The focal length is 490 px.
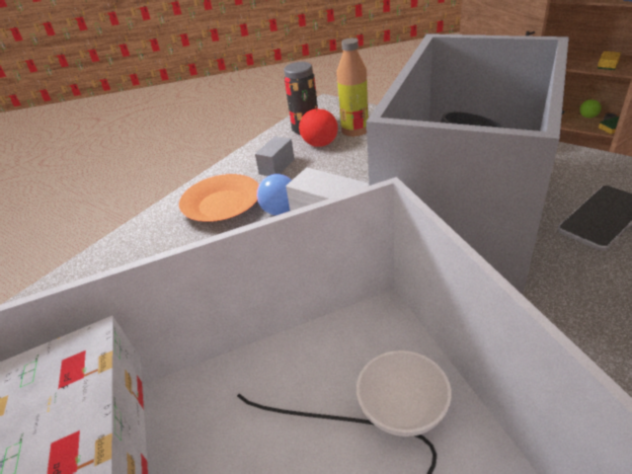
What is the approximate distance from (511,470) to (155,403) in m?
0.375

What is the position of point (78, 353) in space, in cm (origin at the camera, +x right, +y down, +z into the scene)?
(-20.8, 10.2, 43.1)

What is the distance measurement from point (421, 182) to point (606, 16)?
5.475 feet

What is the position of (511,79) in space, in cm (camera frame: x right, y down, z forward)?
(29.6, -23.9, 74.6)

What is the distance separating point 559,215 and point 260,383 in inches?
19.80

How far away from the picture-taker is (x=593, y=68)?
174.1 centimetres

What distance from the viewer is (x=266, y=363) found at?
1.899 feet

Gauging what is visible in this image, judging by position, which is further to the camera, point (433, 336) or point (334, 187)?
point (334, 187)

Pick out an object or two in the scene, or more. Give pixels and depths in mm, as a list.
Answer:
- jar (299, 92): 951 mm
- plate (218, 197): 862 mm
- block (275, 156): 880 mm
- bowl (403, 393): 523 mm

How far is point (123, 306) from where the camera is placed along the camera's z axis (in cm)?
50.2

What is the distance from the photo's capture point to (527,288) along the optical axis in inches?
24.81

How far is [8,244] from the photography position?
6.825 ft

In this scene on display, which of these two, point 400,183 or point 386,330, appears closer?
point 400,183

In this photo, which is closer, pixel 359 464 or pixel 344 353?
pixel 359 464

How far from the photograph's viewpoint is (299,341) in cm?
60.0

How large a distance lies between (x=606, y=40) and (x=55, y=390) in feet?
6.842

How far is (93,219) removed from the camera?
2157mm

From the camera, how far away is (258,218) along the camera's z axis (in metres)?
0.809
